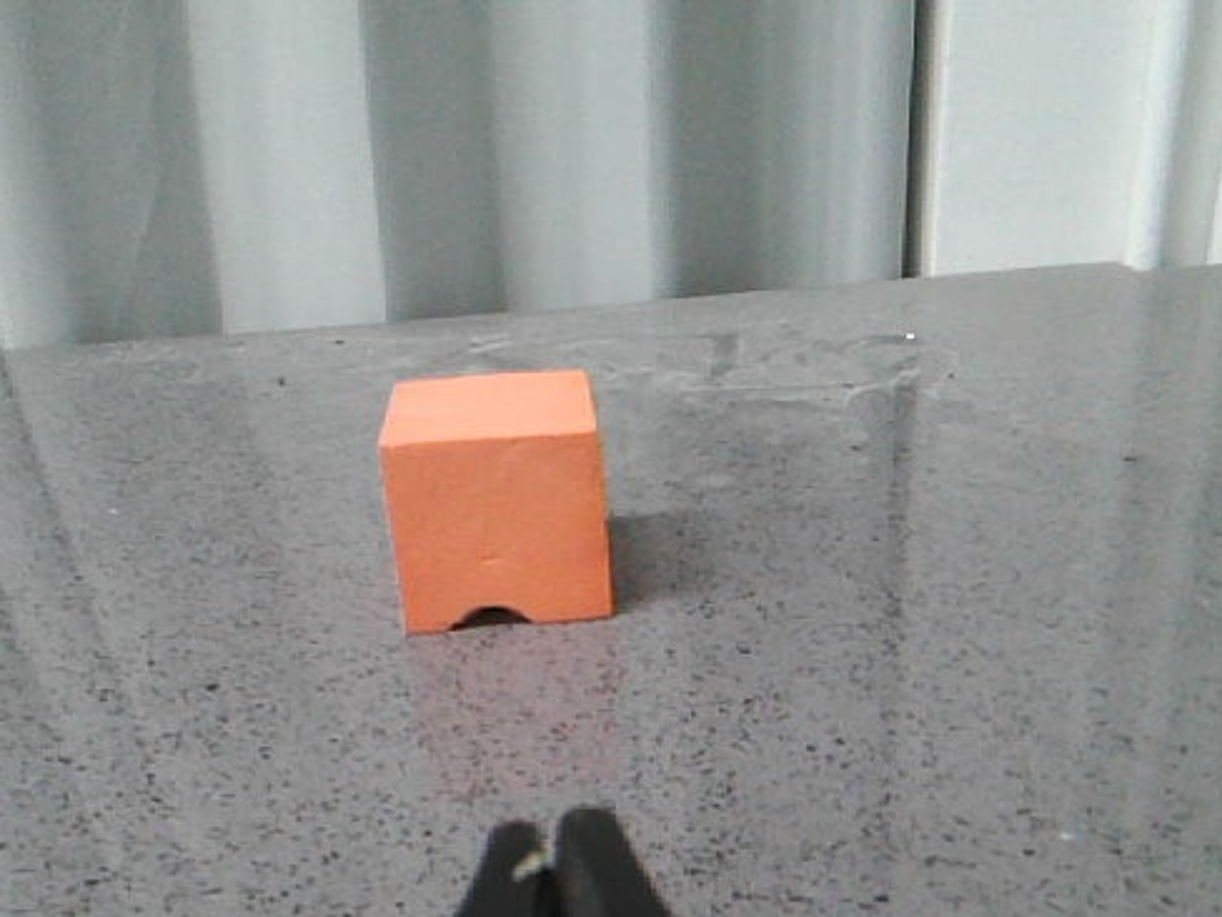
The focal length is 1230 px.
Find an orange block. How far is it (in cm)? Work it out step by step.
Location: (494, 499)
Endpoints: (385, 509), (605, 491)
Apparent size = sqrt((605 - 385)^2 + (509 - 491)^2) = 221 px
Physical size ≈ 6.2 cm
Distance = focal length * physical size / apparent size = 1230 * 6.2 / 221 = 34.5 cm
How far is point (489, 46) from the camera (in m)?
0.665
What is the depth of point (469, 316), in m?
0.724
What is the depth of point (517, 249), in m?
0.717
